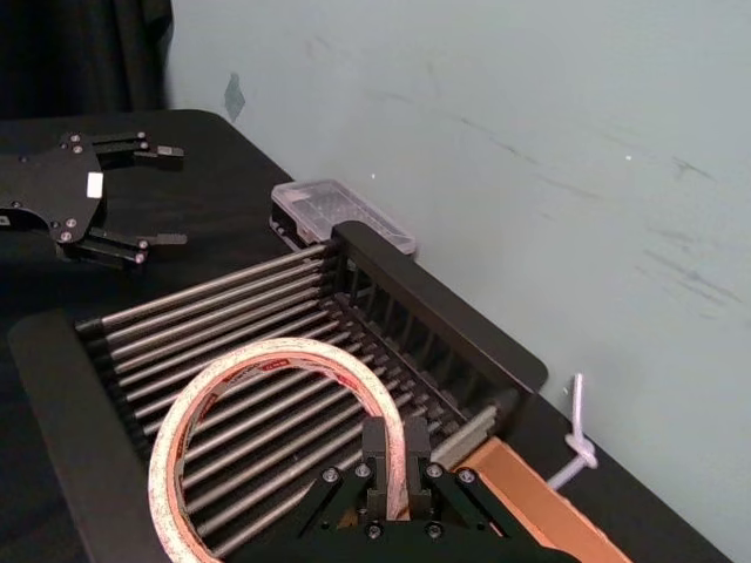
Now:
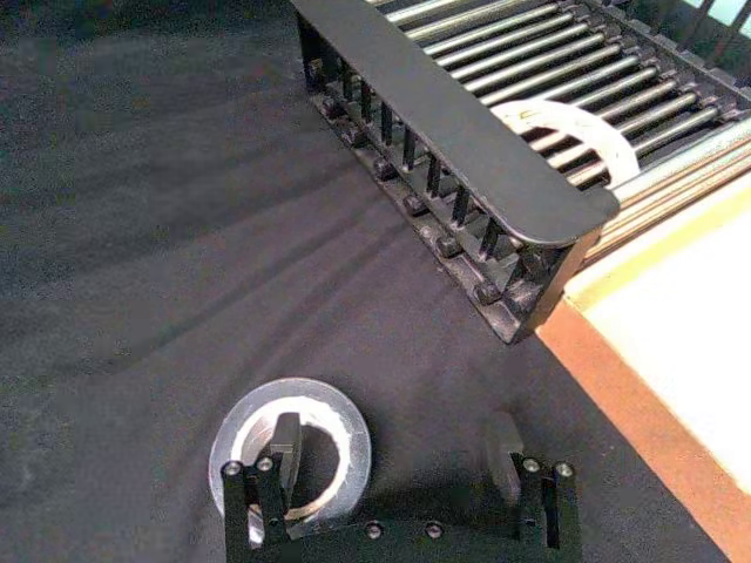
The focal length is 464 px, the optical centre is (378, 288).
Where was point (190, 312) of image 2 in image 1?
out of view
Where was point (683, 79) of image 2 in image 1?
[418, 392]
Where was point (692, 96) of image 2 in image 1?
[425, 408]
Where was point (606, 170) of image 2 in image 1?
hidden
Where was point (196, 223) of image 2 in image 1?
out of view
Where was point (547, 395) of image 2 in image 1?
out of view
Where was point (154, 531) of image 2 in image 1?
out of view
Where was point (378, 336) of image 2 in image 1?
out of view
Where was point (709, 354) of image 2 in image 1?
out of view
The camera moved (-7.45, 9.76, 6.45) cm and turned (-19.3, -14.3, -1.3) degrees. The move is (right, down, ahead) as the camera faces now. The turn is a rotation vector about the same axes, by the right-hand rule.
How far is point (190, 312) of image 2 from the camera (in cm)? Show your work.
Match in image 1: out of view, so can't triangulate
Estimated depth ≈ 23.0 cm
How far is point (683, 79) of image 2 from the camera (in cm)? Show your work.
Match in image 1: (418, 392)
Lens distortion: small
Without the rotation = (418, 392) rotated by (19.3, 14.3, 1.3) degrees = (538, 237)
Shift in y = 237 - 79 = 158 px
Pixels from centre = 237 - 288 = -51 px
Depth = (focal length × move down - pixels from centre × move ahead) / shift = (464 × 9.76 - (-51) × 6.45) / 158 = (4528.64 - (-328.95)) / 158 = 4857.59 / 158 = 30.7 cm
